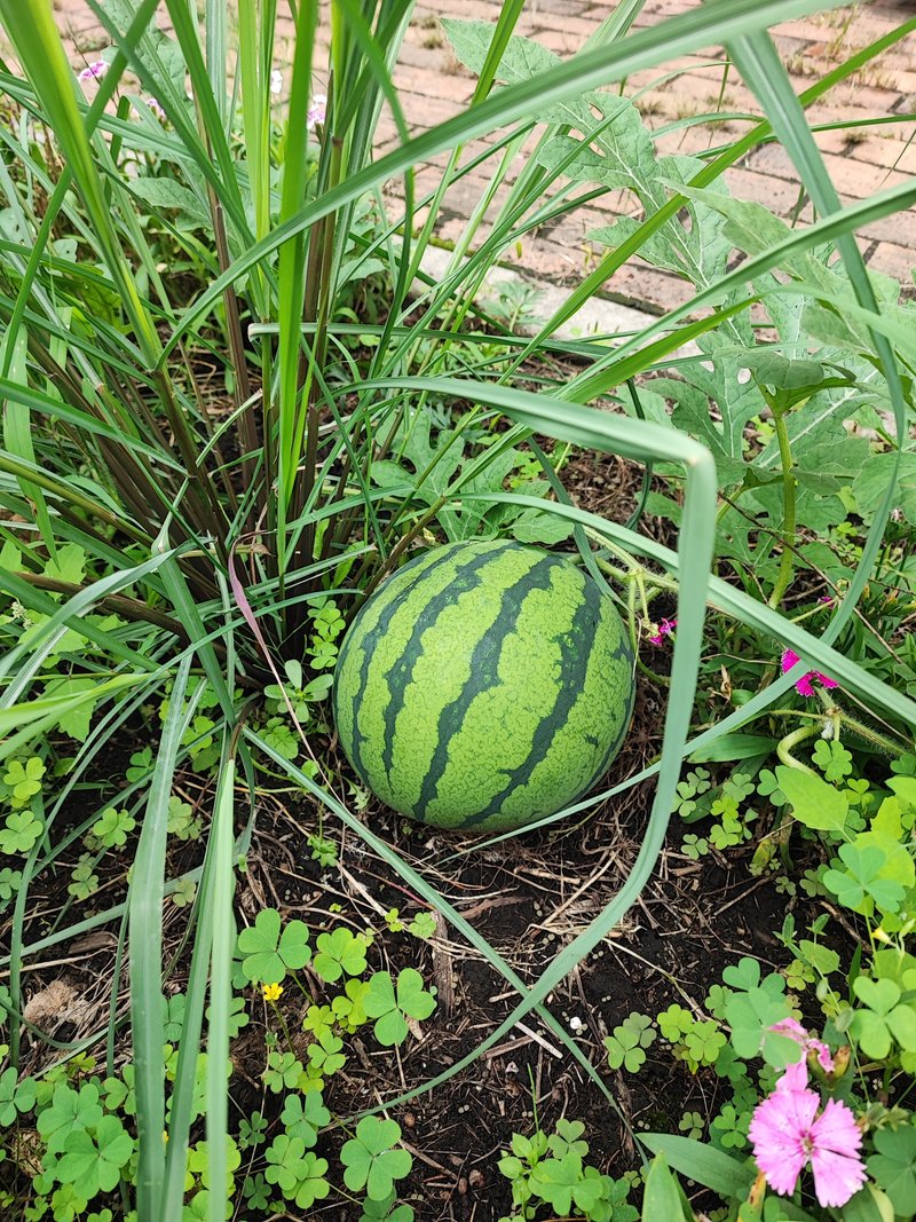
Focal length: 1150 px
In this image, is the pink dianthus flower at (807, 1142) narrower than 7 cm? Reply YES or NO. YES
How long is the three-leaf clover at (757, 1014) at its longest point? 4.6 cm
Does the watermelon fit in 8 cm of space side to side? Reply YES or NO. NO
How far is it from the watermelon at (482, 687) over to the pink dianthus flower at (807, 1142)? 23.9 cm
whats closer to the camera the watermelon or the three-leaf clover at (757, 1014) the three-leaf clover
